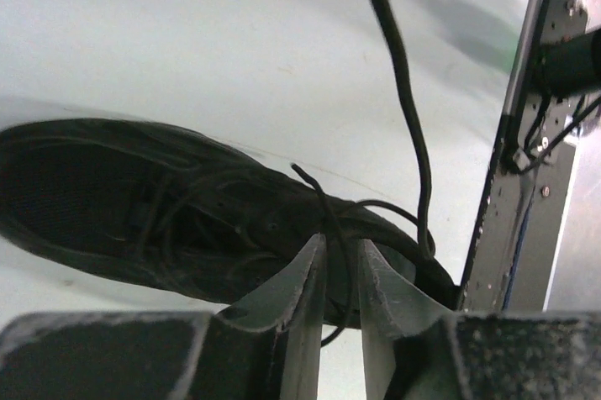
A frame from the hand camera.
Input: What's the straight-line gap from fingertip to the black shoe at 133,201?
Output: 10.9 cm.
